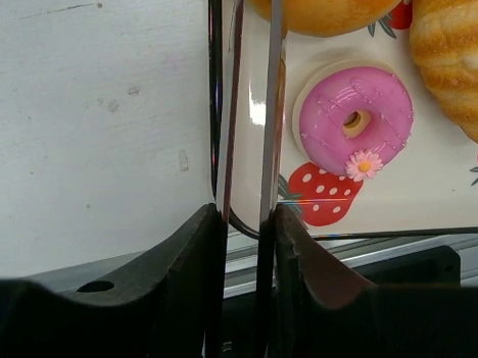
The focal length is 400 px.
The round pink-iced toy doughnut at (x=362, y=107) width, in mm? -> Approx. 64 mm.
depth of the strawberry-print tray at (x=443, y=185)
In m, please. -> Approx. 0.279 m.
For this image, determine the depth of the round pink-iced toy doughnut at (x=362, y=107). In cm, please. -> Approx. 21.7 cm.
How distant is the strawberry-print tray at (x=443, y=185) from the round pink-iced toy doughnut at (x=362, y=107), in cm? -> Approx. 10.6 cm.
